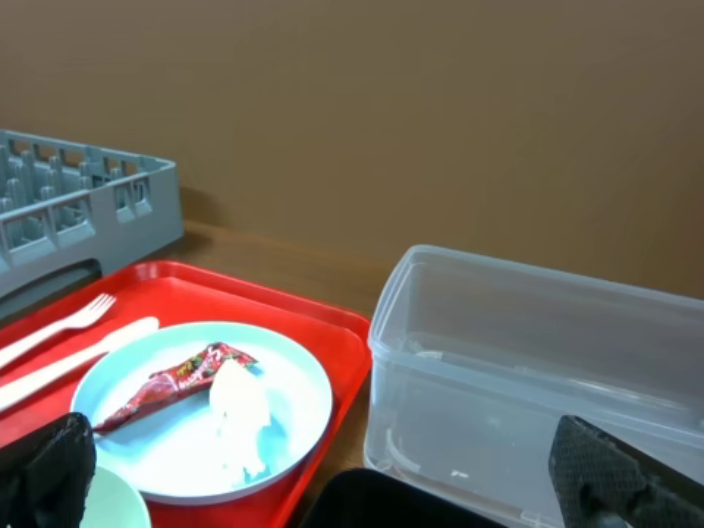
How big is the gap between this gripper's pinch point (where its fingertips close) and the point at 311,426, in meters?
0.262

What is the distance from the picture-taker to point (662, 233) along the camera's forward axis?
535 mm

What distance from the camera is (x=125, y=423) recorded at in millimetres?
322

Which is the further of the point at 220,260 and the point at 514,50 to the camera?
the point at 220,260

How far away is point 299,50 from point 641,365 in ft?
1.603

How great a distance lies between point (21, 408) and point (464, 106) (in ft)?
1.674

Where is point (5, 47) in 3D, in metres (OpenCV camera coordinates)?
(-0.536, -0.335, 0.695)

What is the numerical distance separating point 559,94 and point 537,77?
0.030m

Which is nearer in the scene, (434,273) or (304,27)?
(434,273)

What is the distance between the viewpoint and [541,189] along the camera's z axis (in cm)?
55.4

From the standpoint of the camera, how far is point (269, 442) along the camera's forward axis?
1.084 ft

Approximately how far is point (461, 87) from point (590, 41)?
0.130m

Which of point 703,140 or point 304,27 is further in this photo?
point 304,27

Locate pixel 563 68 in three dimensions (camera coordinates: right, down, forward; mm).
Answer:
(219, -203, 503)

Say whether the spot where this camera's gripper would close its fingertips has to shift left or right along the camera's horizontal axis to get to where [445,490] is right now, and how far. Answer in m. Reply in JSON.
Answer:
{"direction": "right", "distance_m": 0.065}

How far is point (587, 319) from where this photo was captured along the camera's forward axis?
0.412 meters

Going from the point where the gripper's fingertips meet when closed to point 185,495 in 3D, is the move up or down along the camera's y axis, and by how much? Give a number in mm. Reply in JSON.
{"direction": "down", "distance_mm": 98}

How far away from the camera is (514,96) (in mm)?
526

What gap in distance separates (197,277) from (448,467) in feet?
1.129

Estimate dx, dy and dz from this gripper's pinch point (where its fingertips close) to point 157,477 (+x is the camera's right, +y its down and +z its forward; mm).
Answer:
(-117, 100, 197)

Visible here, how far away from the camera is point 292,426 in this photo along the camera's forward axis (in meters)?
0.346

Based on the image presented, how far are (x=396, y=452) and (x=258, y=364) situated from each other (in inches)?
5.83

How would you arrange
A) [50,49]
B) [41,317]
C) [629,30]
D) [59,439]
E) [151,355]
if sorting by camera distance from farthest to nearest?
[50,49], [629,30], [41,317], [151,355], [59,439]

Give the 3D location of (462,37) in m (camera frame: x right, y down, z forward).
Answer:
(0.119, -0.244, 0.518)

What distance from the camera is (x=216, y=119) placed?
0.637 meters

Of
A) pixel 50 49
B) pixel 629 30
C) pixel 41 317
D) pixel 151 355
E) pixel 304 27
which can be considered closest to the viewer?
pixel 151 355

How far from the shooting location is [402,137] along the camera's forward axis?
57.6cm
